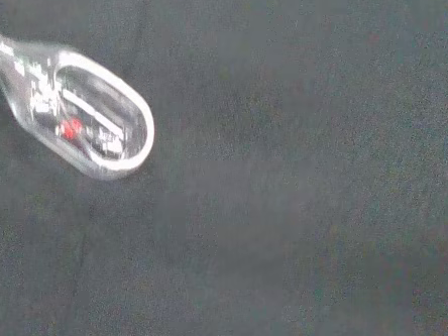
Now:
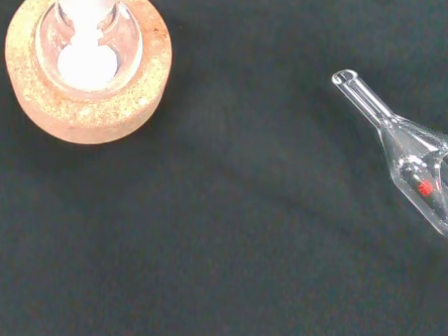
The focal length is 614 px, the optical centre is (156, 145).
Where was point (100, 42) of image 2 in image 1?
out of view
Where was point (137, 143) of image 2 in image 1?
out of view
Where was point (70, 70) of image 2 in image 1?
out of view
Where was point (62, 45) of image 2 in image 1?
out of view
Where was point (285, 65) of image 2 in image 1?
out of view
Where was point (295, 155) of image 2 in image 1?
out of view
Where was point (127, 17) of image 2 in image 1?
out of view
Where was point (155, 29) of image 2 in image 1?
out of view
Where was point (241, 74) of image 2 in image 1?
out of view
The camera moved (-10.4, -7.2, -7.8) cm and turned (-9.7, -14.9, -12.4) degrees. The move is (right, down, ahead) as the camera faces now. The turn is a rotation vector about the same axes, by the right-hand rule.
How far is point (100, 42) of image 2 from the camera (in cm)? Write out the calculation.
Same point in image 1: out of view, so can't triangulate
Depth ≈ 27.7 cm
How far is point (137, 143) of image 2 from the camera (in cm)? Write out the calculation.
Same point in image 1: out of view, so can't triangulate
Depth ≈ 31.4 cm
